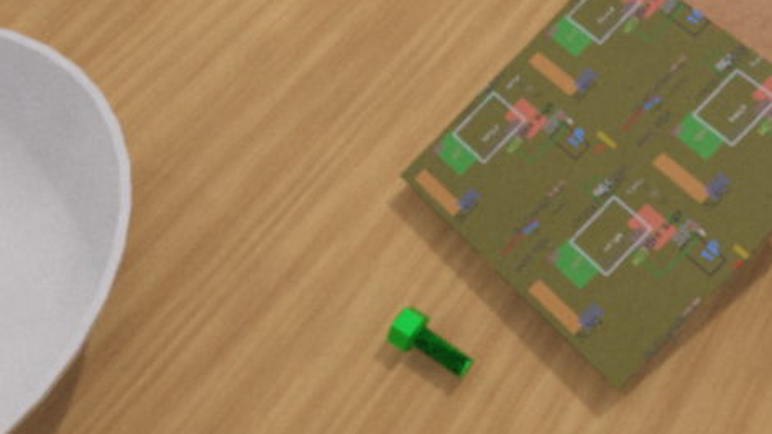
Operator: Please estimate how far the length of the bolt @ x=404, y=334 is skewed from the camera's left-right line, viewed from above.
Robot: 38°
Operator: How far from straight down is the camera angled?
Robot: 30°
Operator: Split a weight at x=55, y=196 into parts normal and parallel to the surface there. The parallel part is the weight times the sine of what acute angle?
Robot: 33°
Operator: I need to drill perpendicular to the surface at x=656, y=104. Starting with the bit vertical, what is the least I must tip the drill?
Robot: 19°
